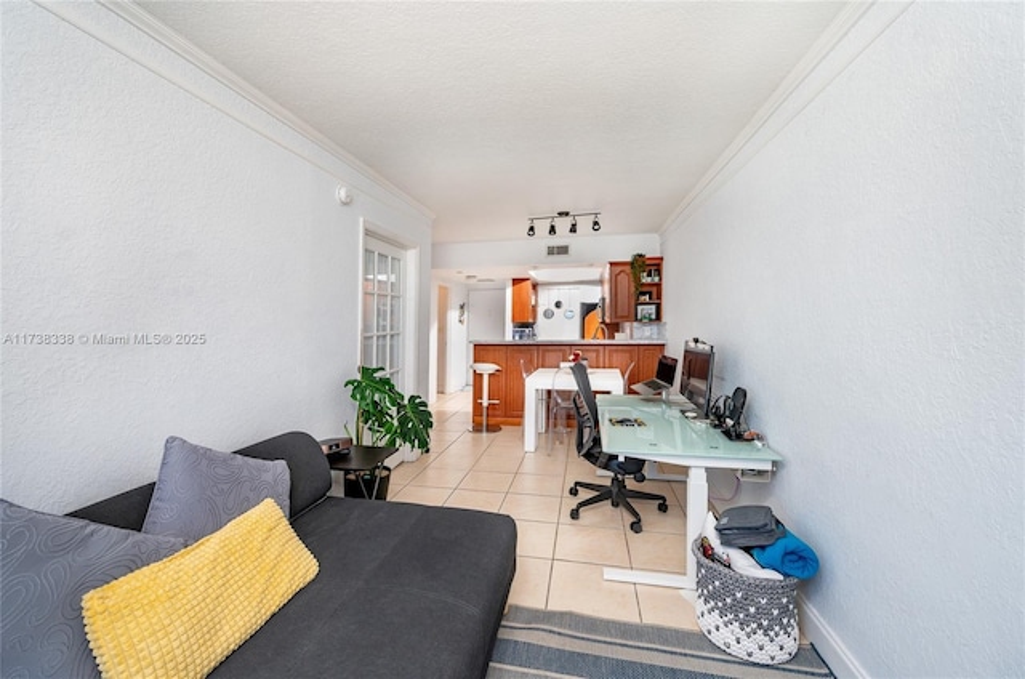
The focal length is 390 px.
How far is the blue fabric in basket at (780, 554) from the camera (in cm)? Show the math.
Edge pixels: (749, 552), (819, 568)
Physical size ≈ 28.5 cm
Apparent size = √((819 − 749)² + (568 − 552)²) = 72 px
Depth = focal length × physical size / apparent size = 390 × 28.5 / 72 = 154.4 cm
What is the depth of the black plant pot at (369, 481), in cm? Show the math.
Edge pixels: (343, 483), (389, 483)
Physical size ≈ 30.0 cm
Apparent size = 389 − 343 = 46 px
Depth = focal length × physical size / apparent size = 390 × 30.0 / 46 = 254.3 cm
